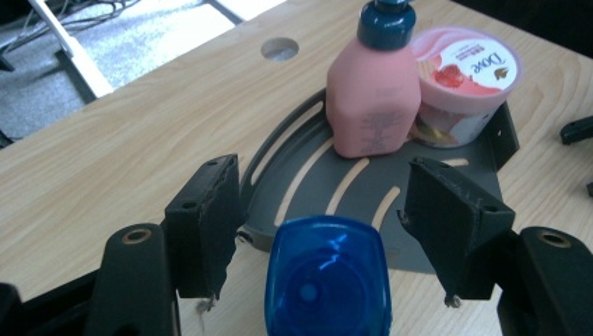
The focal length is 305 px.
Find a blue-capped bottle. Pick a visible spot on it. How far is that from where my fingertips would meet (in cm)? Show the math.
Where the fingertips would meet: pixel (322, 188), depth ~ 11.4 cm
Blue-capped bottle: pixel (374, 96), depth ~ 22.7 cm
Ahead = object depth - fingertip depth = 22.7 - 11.4 = 11.3 cm
Right of the fingertips ~ 4.8 cm
Down from the fingertips ~ -6.1 cm
Straight-line distance = sqrt(ahead**2 + right**2 + down**2) = sqrt(11.3**2 + 4.8**2 + (-6.1)**2) = 13.7 cm
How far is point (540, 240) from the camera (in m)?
0.06
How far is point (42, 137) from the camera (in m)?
0.33
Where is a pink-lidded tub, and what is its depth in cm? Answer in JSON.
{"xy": [461, 80], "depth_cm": 25.0}
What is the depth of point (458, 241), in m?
0.08
